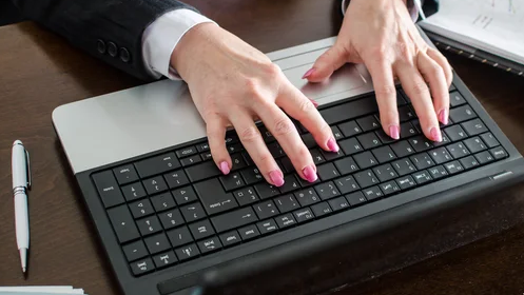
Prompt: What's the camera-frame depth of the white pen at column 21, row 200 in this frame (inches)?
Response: 38.4 in

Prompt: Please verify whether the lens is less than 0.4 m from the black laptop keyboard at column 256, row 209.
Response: Nope

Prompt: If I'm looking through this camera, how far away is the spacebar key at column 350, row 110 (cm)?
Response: 107.1 cm

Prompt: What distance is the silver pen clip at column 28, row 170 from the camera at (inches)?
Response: 39.7 in

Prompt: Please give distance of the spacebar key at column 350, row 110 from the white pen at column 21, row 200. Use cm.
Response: 32.4 cm

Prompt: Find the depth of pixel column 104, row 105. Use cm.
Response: 106.0 cm

